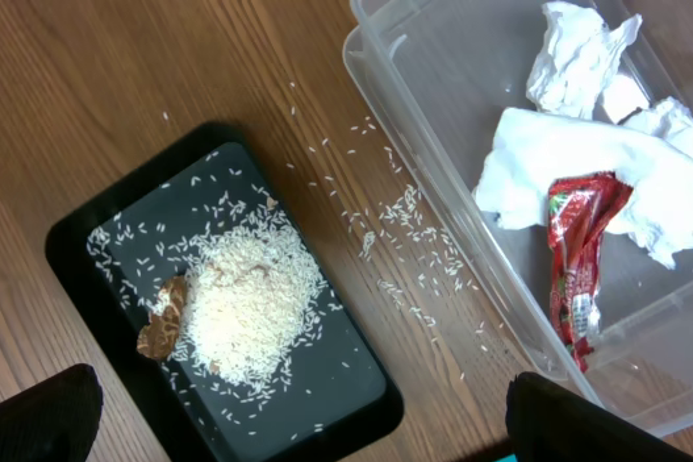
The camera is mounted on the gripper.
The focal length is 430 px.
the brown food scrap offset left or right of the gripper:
12 cm to the left
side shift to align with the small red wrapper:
19 cm to the right
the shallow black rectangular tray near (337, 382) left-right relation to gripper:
Right
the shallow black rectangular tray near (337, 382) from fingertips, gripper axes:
3 cm to the right, 19 cm down, 20 cm forward
